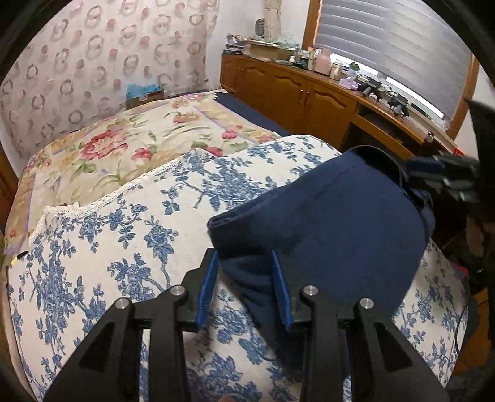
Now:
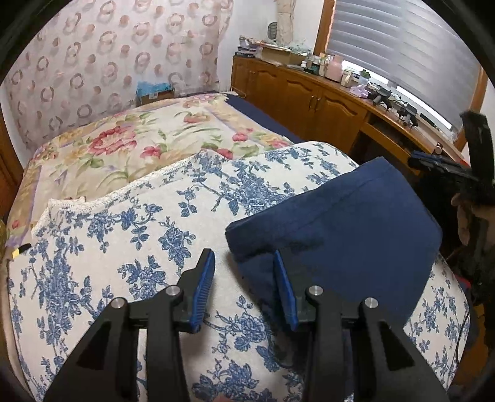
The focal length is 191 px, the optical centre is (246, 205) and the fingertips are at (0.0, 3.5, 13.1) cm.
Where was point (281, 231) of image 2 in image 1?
[263, 225]
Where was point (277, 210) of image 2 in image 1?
[259, 204]
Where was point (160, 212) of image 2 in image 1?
[145, 212]
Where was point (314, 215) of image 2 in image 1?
[296, 208]
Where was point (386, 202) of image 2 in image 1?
[369, 190]
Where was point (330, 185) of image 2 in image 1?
[309, 175]
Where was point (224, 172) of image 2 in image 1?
[206, 169]
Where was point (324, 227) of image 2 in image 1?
[307, 219]
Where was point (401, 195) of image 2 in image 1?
[385, 181]
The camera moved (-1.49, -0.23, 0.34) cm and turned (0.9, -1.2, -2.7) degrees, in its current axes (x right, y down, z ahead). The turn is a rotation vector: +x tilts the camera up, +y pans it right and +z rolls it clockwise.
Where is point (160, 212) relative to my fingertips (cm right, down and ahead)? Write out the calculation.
In image 1: (145, 212)
Lens distortion: too large to triangulate
Depth ~ 17.2 cm
Right of the camera ~ -8.3 cm
Down from the camera ~ 0.7 cm
From the fingertips = (right, down, depth) - fingertips = (-8.3, 0.7, 17.2) - (0.0, 3.5, 13.1) = (-8.3, -2.8, 4.1) cm
Is that point where the fingertips would close? no
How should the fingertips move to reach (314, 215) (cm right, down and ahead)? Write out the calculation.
In image 1: (296, 208)
Lens distortion: too large to triangulate
Depth ~ 14.6 cm
Right of the camera ~ 5.5 cm
Down from the camera ~ 0.8 cm
From the fingertips = (right, down, depth) - fingertips = (5.5, 0.8, 14.6) - (0.0, 3.5, 13.1) = (5.5, -2.7, 1.5) cm
Is that point where the fingertips would close? no
